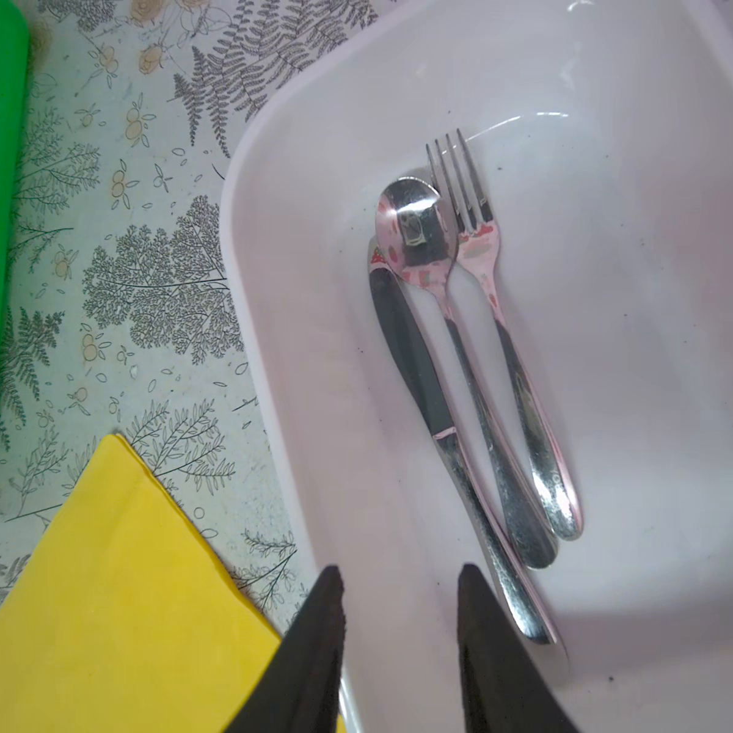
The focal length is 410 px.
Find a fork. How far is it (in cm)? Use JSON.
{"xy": [477, 227], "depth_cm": 18.7}
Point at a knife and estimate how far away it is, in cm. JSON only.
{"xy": [396, 319], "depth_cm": 19.4}
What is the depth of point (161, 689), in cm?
21.0
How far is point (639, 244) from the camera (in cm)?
16.8
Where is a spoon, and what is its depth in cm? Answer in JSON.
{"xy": [416, 237], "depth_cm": 17.5}
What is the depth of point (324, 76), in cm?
14.6
